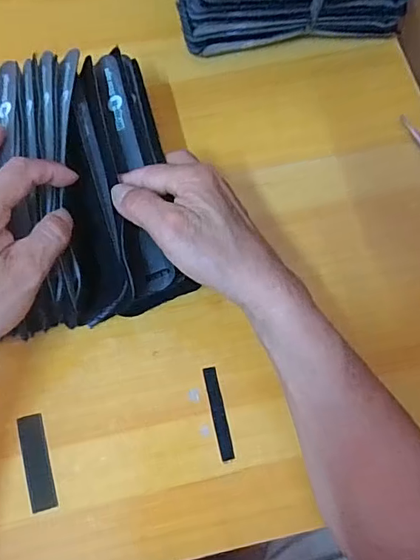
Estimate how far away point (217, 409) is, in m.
0.37
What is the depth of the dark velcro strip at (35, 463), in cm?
35.8
